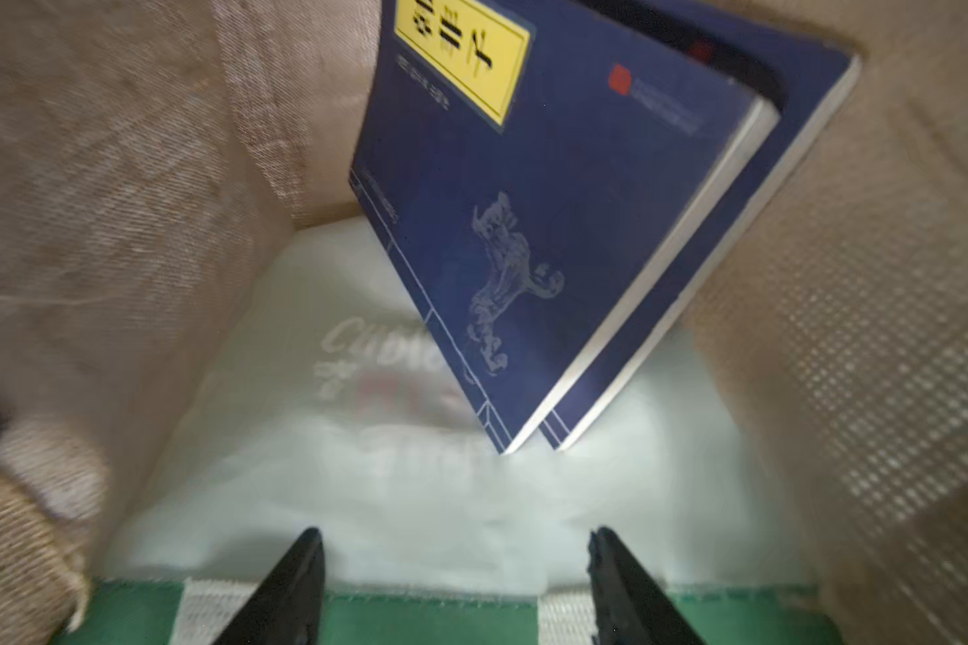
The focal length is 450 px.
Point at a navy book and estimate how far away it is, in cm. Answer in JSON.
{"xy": [556, 144], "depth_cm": 13.5}
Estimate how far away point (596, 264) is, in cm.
12.9
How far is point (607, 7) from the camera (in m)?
0.126
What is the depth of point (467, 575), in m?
0.144
